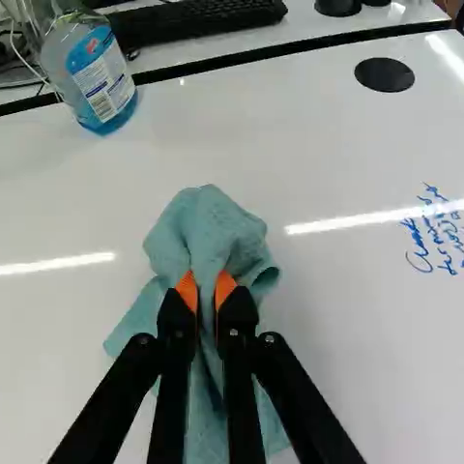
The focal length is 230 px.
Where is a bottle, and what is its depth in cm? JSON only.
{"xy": [72, 38], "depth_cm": 27.3}
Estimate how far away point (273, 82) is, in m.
0.384
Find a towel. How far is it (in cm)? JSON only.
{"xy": [202, 234], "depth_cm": 14.7}
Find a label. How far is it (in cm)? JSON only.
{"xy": [95, 63], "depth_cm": 30.1}
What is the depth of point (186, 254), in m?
0.157
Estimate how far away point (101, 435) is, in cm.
8.3
